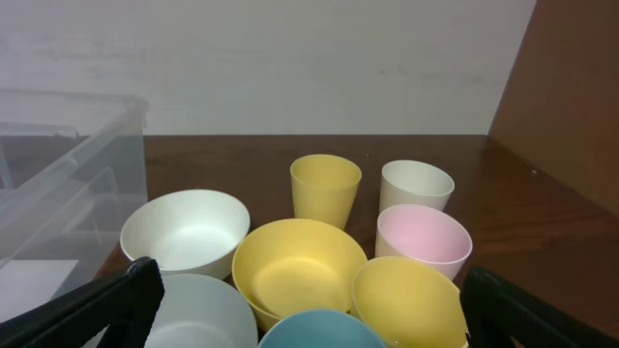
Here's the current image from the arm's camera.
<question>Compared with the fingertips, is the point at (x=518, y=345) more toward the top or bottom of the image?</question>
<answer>Bottom</answer>
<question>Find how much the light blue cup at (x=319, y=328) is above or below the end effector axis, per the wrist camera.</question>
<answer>Down: 0.097 m</answer>
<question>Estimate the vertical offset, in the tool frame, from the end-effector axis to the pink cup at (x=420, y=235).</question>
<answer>Down: 0.113 m</answer>
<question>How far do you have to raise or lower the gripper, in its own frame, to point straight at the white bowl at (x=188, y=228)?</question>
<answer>Down: 0.136 m</answer>
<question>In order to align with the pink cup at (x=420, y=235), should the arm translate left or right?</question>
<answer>Right</answer>
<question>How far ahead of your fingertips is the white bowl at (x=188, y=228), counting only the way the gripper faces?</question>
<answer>0.226 m</answer>
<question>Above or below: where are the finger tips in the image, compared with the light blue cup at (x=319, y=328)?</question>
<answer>Above</answer>
